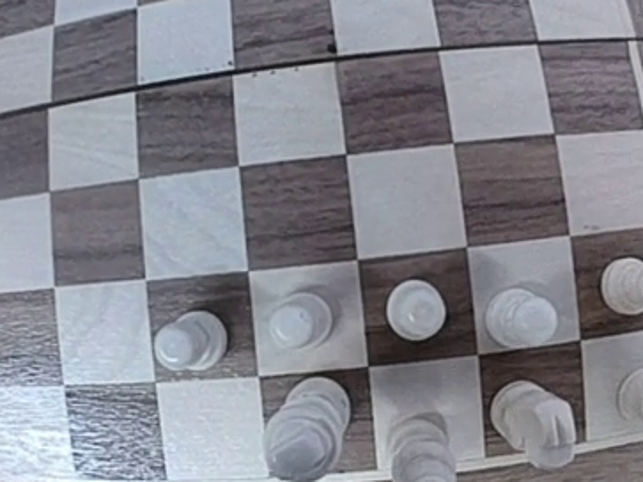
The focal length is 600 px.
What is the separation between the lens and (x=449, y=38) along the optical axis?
0.169 metres

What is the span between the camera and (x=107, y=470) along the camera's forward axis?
0.542 feet

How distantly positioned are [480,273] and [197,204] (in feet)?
0.269

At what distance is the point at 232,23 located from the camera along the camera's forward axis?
17.4 cm

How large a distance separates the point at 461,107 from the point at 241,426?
4.33 inches

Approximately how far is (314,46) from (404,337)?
8.7 centimetres

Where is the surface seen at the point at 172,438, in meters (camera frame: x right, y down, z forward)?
(-0.043, 0.057, 0.165)

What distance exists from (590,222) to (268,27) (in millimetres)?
111

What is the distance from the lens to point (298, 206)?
0.168m

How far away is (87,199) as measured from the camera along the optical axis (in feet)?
0.565

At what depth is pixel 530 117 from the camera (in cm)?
16.5

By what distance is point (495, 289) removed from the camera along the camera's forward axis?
0.531 ft

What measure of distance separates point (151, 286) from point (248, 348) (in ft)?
0.110

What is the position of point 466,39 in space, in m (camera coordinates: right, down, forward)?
(0.043, -0.059, 0.168)

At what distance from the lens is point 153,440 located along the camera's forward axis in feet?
0.541

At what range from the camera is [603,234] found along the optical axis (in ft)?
0.527

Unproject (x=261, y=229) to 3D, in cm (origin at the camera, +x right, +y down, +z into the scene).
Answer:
(-1.7, -0.3, 16.8)

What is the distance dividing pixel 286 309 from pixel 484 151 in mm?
73
